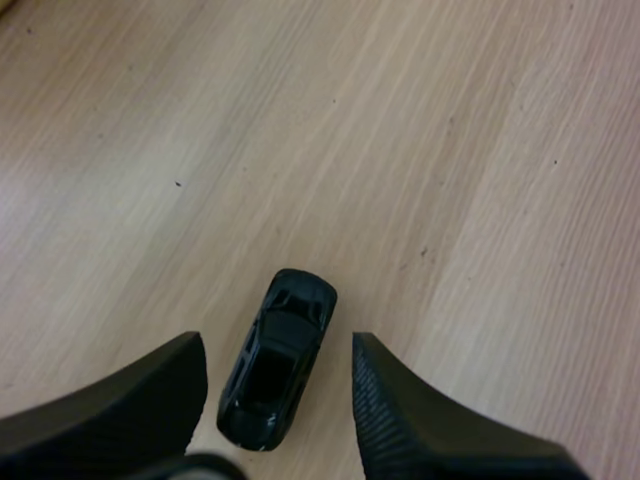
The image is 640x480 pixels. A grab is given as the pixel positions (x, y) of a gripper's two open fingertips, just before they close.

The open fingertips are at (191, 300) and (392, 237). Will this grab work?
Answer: No

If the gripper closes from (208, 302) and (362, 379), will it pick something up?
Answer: Yes

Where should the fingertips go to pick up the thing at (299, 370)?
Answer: [[222, 331], [338, 376]]

